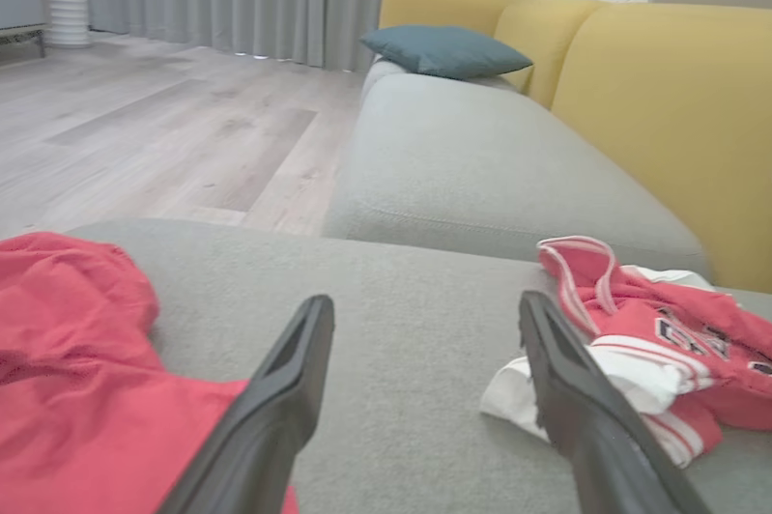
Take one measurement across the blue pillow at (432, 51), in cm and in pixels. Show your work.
Actual span: about 54.3 cm
Endpoints: (373, 50), (521, 54)
Apparent span = sqrt((521 - 373)^2 + (54 - 50)^2) = 148 px
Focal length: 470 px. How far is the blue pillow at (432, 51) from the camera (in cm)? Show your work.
Distance from the camera = focal length * actual span / apparent span = 470 * 54.3 / 148 = 172.4 cm
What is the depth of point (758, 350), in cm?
34.6
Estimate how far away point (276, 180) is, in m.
1.467
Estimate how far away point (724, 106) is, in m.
0.755
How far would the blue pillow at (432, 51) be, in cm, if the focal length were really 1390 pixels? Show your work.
Distance from the camera = focal length * actual span / apparent span = 1390 * 54.3 / 148 = 510.0 cm
